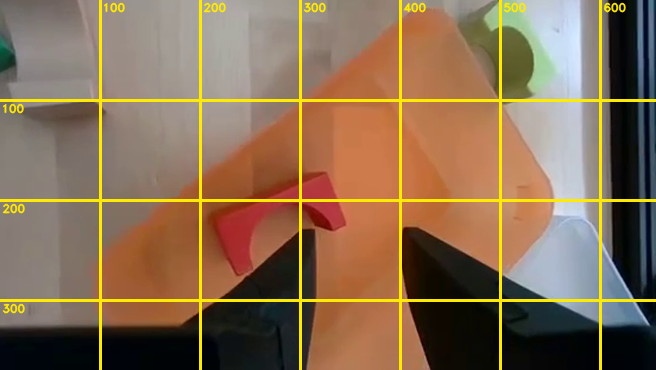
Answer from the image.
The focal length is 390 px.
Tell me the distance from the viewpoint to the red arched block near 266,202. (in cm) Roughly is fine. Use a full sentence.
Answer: In this image, the depth of the red arched block near 266,202 is roughly 18 centimetres.
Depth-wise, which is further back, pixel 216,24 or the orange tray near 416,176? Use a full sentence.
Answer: Given pixel 216,24 and the orange tray near 416,176, the farther one from the lens is the orange tray near 416,176.
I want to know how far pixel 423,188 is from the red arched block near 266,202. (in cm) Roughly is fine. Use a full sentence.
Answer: The actual distance between pixel 423,188 and the red arched block near 266,202 is close to 11 centimetres.
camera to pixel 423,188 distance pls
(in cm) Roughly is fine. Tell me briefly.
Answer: The depth of pixel 423,188 is 25 centimetres.
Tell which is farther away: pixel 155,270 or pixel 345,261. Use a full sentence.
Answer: Seen from the camera, of pixel 155,270 and pixel 345,261 the further one is pixel 345,261.
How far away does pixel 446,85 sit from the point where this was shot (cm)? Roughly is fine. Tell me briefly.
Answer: Pixel 446,85 lies at roughly 21 centimetres from the camera.
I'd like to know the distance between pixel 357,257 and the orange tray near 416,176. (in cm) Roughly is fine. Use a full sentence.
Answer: The distance of pixel 357,257 from the orange tray near 416,176 is about 6 centimetres.
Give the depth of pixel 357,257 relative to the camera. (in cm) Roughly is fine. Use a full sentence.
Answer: Judging by eye, pixel 357,257 is 23 centimetres from the camera.
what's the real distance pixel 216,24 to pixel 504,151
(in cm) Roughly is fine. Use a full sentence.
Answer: Measured in 3D, the distance from pixel 216,24 to pixel 504,151 is 17 centimetres.
